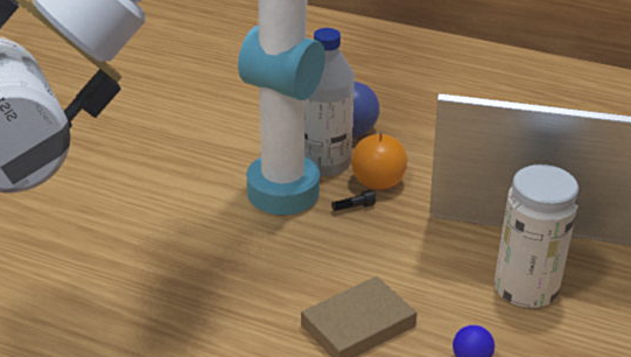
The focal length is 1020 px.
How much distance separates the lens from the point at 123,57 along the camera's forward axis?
56.66 inches

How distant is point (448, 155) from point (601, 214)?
177mm

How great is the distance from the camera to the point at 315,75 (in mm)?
1082

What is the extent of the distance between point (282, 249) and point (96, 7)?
47.5 centimetres

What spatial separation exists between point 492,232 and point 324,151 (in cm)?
21.6

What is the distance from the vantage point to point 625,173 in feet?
3.362

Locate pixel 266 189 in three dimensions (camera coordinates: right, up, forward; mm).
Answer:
(-55, -12, 1138)

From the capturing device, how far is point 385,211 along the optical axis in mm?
1163

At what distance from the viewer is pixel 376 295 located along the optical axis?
3.348 ft

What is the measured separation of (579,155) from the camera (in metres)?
1.018

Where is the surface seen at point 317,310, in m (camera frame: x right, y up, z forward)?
(0.002, -0.131, 1.002)

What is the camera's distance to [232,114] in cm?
132.3

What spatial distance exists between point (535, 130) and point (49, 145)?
50.6 cm

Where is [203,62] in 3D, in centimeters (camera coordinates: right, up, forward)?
(-15.7, 16.3, 143.0)

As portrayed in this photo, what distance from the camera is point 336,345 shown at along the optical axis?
3.162ft

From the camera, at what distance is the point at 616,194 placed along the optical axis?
3.459ft
